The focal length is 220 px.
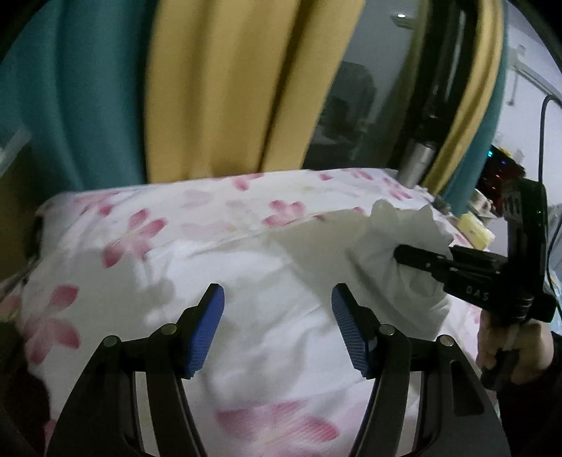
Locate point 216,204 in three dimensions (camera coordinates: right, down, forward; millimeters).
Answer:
(-94, -42, 322)

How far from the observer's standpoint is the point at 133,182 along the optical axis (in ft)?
0.97

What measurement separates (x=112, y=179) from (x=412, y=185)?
72.9 cm

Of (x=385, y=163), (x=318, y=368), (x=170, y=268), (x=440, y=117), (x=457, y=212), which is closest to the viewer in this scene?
(x=318, y=368)

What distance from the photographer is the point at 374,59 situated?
635 mm

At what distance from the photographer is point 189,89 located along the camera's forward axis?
224mm

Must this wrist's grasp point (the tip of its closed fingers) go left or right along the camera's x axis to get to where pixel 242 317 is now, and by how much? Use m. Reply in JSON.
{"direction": "left", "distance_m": 0.034}

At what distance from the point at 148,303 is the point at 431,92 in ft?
3.88

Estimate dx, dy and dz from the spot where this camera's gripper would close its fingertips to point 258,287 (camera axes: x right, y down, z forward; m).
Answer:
(-0.021, 0.024, 0.096)

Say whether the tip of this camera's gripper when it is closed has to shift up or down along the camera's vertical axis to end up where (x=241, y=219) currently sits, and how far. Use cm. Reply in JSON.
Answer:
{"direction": "up", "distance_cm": 5.1}

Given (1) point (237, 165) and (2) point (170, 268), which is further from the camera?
(1) point (237, 165)

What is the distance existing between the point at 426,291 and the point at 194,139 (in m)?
0.36

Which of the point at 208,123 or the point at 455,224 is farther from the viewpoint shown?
the point at 455,224

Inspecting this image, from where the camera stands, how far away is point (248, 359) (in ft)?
0.54

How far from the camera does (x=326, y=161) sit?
794mm

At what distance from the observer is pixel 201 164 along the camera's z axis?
1.086 ft

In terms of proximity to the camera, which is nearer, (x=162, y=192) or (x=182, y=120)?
(x=182, y=120)

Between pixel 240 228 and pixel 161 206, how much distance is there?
125 mm

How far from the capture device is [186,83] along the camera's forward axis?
21.6 centimetres

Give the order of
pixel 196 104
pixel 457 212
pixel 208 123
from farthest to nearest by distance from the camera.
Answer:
pixel 457 212 → pixel 208 123 → pixel 196 104

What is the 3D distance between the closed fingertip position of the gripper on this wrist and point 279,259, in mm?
133

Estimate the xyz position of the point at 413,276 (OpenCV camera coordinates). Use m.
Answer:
(0.143, 0.048, 0.195)

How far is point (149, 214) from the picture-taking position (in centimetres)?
26.7

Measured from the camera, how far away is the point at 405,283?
0.20 m

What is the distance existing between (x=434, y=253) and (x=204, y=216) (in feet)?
0.93

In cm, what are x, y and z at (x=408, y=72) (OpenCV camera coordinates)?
(67.6, -83.0, 74.9)

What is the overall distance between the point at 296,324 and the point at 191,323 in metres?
0.15
